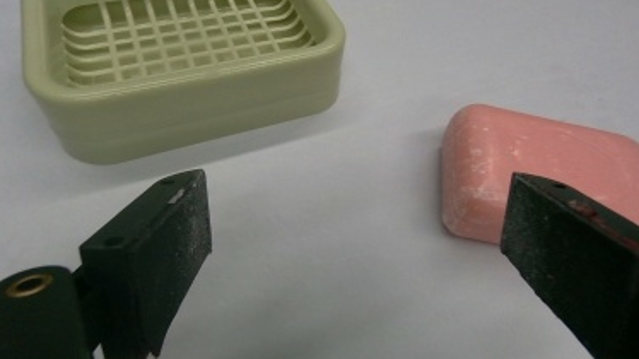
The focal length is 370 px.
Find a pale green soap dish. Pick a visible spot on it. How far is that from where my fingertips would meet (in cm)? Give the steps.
Where the fingertips would meet: pixel (353, 190), depth ≈ 11.2 cm
Pale green soap dish: pixel (180, 58), depth ≈ 16.0 cm
Forward = object depth - fingertip depth = 16.0 - 11.2 = 4.8 cm
Right of the fingertips ≈ -7.0 cm
Down from the fingertips ≈ -5.4 cm
Total distance = √(forward² + right² + down²) = √(4.8² + (-7.0)² + (-5.4)²) = 10.1 cm
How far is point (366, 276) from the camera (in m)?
0.132
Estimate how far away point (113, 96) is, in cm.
12.6
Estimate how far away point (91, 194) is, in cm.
13.8
